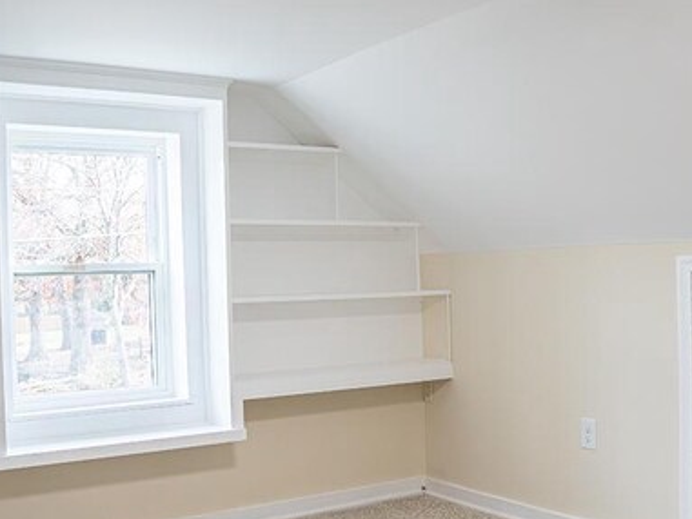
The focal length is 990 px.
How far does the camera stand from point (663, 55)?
2849 millimetres

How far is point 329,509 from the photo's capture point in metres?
4.62

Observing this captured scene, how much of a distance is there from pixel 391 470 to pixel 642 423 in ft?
4.99

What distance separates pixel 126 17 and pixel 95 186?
4.00 feet

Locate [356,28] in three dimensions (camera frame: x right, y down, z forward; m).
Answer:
(0.04, -0.76, 3.31)

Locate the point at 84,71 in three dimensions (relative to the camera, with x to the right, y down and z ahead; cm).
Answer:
(-100, -72, 392)

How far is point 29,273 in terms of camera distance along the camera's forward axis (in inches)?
161

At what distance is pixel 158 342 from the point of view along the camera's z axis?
4.39m

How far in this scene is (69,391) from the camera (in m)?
4.18

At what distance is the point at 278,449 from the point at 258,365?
40cm

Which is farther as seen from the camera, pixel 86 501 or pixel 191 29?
pixel 86 501

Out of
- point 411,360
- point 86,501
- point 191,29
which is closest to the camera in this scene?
point 191,29

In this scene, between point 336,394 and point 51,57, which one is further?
point 336,394

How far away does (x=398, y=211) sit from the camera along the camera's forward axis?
4.81 m

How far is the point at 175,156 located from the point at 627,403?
2.18 m

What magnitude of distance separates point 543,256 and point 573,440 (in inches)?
30.8

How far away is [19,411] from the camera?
405 cm

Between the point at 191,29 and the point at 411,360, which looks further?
the point at 411,360

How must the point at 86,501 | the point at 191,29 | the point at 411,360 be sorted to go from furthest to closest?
the point at 411,360 > the point at 86,501 > the point at 191,29

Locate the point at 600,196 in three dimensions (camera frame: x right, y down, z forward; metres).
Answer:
(0.94, -0.23, 3.62)

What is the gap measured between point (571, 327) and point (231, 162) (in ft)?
5.46

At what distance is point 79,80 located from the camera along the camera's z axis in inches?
154

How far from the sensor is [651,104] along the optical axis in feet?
10.0
